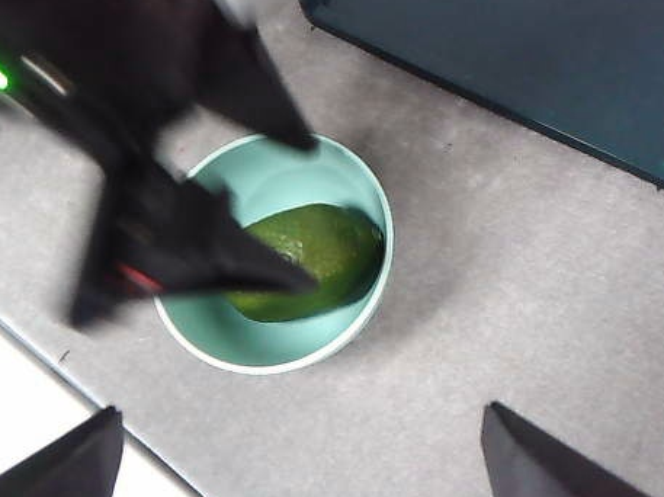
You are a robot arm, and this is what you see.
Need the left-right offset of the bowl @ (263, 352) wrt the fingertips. Left by 0.019 meters
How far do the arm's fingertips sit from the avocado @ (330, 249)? 0.185 meters
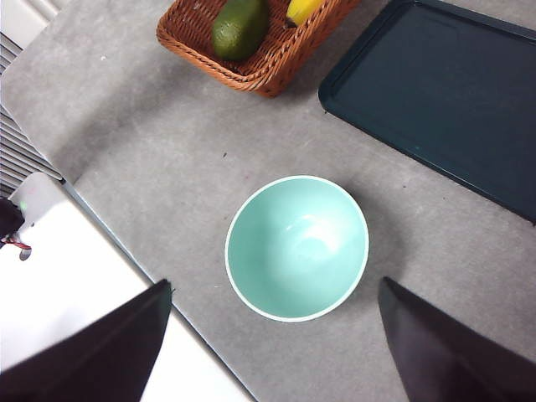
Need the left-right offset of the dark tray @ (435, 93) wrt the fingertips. Right by 0.154 meters
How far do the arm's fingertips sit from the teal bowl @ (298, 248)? 0.233 meters
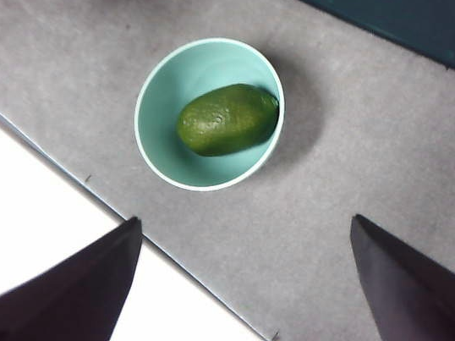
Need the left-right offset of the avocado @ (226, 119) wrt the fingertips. Left by 0.016 meters
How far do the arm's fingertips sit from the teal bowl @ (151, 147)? 0.191 meters
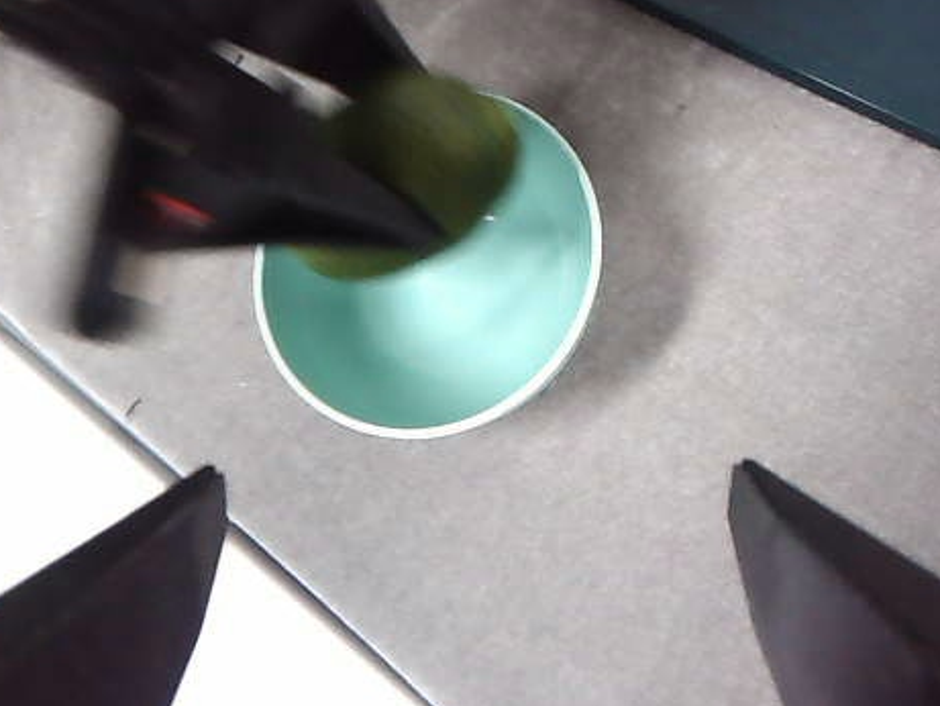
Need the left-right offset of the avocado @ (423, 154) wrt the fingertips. Left by 0.014 meters
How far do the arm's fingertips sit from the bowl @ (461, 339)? 0.218 meters
